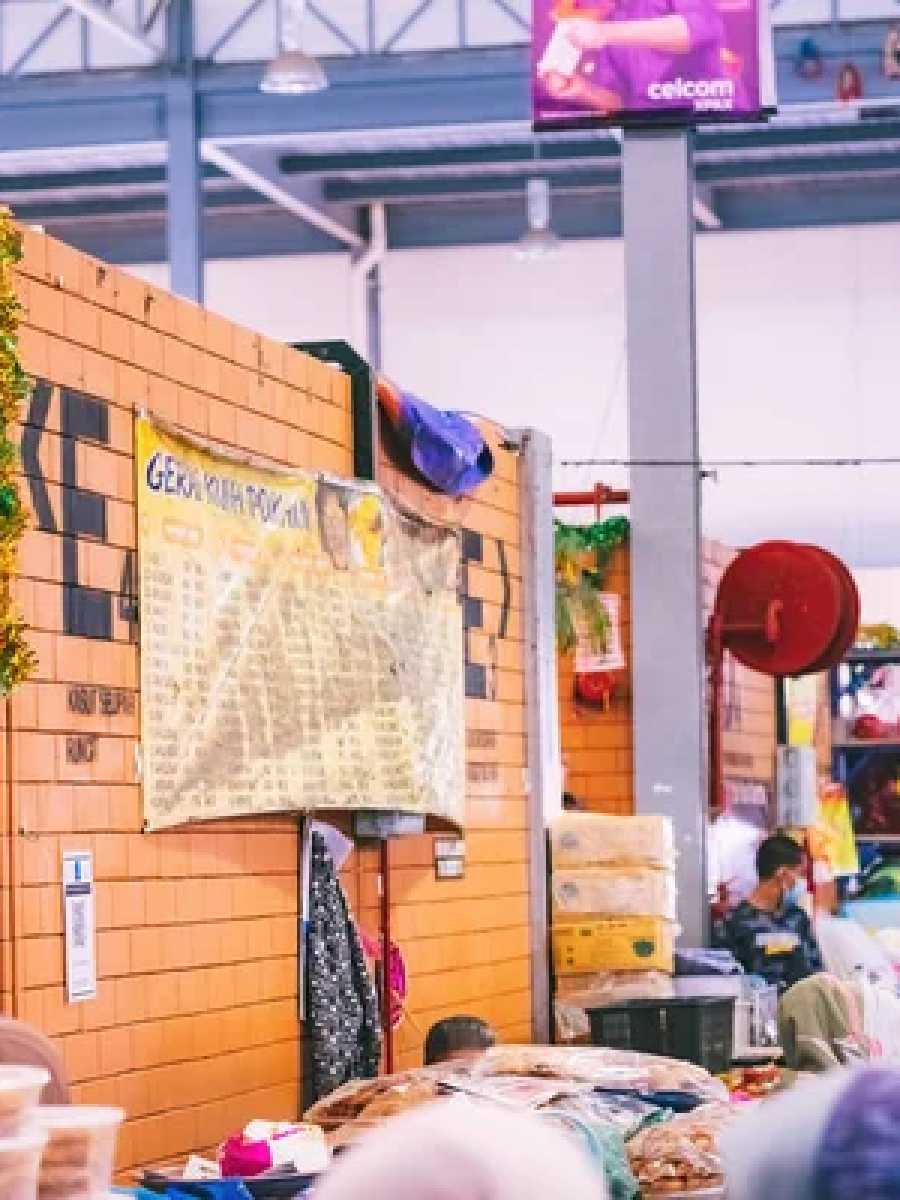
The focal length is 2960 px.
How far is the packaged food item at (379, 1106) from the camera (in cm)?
793.8
